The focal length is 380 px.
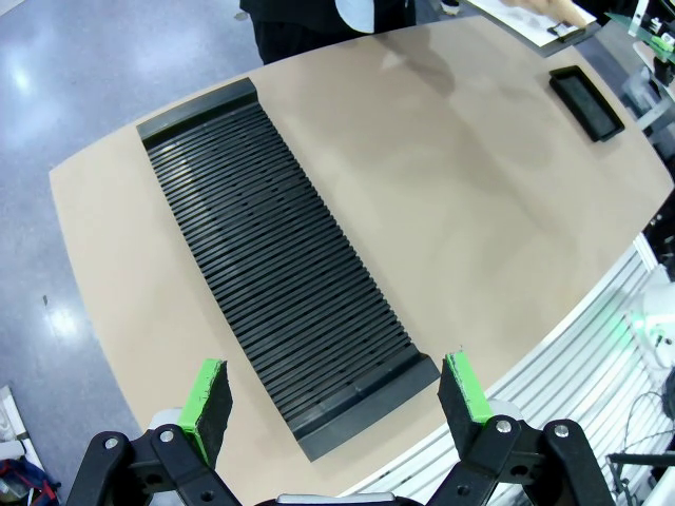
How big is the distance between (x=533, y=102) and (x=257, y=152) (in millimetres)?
551

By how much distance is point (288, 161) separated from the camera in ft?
1.643

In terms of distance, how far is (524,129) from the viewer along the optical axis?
625 millimetres

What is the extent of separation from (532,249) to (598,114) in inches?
17.37

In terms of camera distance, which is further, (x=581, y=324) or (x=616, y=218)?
(x=581, y=324)

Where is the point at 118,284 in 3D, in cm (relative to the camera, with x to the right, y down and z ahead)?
(-28.3, 3.3, 43.9)

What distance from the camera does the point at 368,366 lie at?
1.419 feet

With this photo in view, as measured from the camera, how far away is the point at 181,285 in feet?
1.475

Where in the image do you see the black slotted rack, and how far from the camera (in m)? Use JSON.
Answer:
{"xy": [274, 264], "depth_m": 0.455}

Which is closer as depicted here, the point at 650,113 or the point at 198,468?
the point at 198,468

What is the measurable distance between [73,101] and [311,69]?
4.970 ft

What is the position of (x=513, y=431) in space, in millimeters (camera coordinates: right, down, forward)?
(49, 48, 91)

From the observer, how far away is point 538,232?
0.559 metres

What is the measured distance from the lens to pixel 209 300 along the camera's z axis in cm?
45.0

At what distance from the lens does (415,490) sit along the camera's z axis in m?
0.550

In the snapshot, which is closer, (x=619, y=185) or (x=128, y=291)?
(x=128, y=291)

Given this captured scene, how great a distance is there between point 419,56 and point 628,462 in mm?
889

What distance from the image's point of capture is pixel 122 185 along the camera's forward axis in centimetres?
47.6
